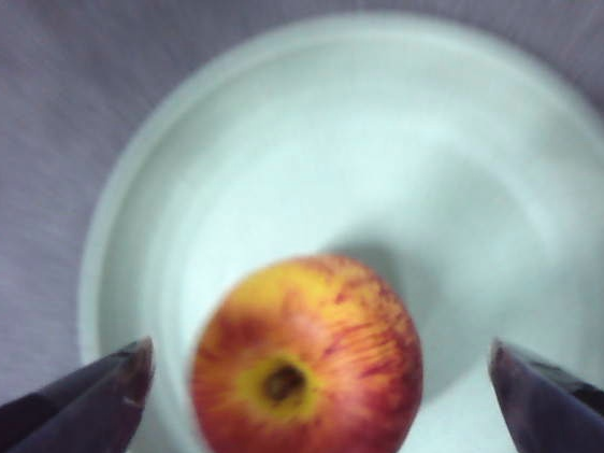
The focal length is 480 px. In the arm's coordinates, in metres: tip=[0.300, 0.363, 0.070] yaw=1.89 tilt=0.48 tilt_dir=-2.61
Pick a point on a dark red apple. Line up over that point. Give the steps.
Dark red apple: at (307, 371)
Going straight down, the gripper lands at: (325, 350)
Error right in the image ≈ -0.003 m
Error up in the image ≈ -0.004 m
Image right, in the arm's axes = (cos(yaw), sin(yaw)) = (cos(1.89), sin(1.89)) = (-0.314, 0.949)
Image up, in the arm's axes = (-sin(yaw), cos(yaw)) = (-0.949, -0.314)
Move = error right * image right + error up * image up = -0.003 * (-0.314, 0.949) + (-0.004) * (-0.949, -0.314) = (0.005, -0.002) m
Goal = tip + move = (0.300, 0.363) + (0.005, -0.002) = (0.305, 0.361) m
Distance to move = sqrt(0.005^2 + (-0.002)^2) = 0.005 m
Already lined up (within 0.02 m)? 0.005 < 0.02, so yes
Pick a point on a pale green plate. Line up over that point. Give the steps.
Pale green plate: at (490, 193)
Going straight down, the gripper lands at: (325, 350)
Error right in the image ≈ 0.056 m
Error up in the image ≈ 0.053 m
Image right, in the arm's axes = (cos(yaw), sin(yaw)) = (cos(1.89), sin(1.89)) = (-0.314, 0.949)
Image up, in the arm's axes = (-sin(yaw), cos(yaw)) = (-0.949, -0.314)
Move = error right * image right + error up * image up = 0.056 * (-0.314, 0.949) + 0.053 * (-0.949, -0.314) = (-0.068, 0.037) m
Goal = tip + move = (0.300, 0.363) + (-0.068, 0.037) = (0.232, 0.400) m
Distance to move = sqrt((-0.068)^2 + 0.037^2) = 0.077 m
Already lined up (within 0.02 m)? 0.077 >= 0.02, so no
